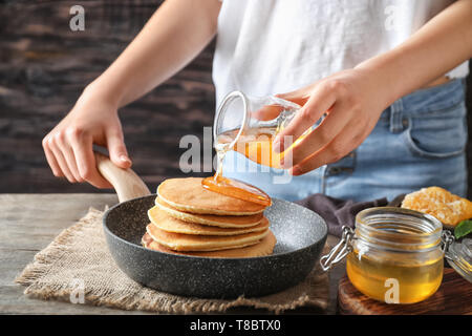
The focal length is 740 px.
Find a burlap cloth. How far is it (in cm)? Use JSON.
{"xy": [127, 292], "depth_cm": 70.3}
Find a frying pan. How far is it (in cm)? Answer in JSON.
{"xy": [209, 271], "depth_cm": 67.3}
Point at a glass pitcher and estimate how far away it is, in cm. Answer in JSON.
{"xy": [253, 126], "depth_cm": 72.3}
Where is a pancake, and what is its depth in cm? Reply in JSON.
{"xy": [228, 253], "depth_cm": 73.6}
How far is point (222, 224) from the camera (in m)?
0.727
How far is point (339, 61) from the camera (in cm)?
102.5
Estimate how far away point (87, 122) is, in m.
0.933
